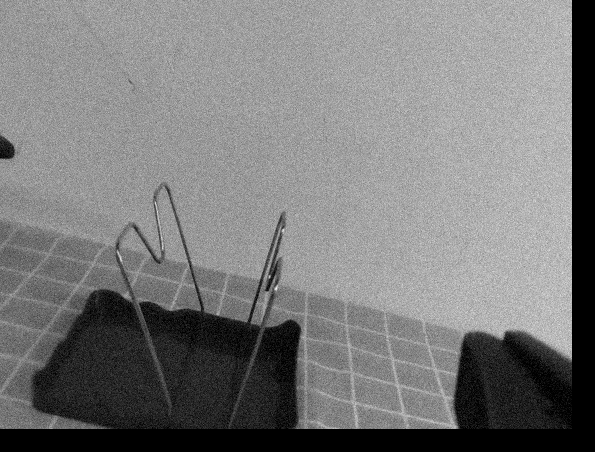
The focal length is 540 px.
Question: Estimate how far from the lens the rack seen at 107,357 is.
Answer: 0.472 m

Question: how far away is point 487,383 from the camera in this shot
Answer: 0.094 m

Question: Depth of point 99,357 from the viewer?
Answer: 0.471 m

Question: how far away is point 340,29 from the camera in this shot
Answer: 0.498 m

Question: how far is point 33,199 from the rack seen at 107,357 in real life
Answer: 0.238 m

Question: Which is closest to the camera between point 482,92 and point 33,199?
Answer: point 482,92

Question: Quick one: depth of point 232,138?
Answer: 0.561 m

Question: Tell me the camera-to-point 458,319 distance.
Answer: 0.655 m

